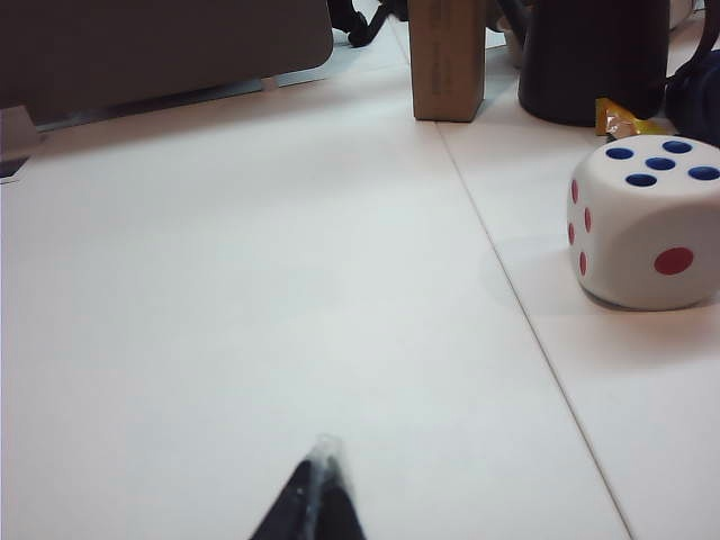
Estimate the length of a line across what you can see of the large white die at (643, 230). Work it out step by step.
Real size ≈ 11.1 cm
Edges: (643, 135), (643, 308)
Size in the image = 308 - 135 = 173 px
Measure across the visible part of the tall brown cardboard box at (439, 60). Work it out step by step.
Real size ≈ 7.9 cm
Edges: (411, 60), (484, 60)
Size in the image = 484 - 411 = 73 px
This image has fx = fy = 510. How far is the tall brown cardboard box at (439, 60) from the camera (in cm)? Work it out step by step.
Distance = focal length * real size / size in the image = 510 * 7.9 / 73 = 55.2 cm
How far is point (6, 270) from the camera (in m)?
0.481
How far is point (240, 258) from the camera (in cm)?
44.0
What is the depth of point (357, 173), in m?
0.526
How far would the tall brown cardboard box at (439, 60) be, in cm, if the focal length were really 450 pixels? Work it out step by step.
Distance = focal length * real size / size in the image = 450 * 7.9 / 73 = 48.7 cm
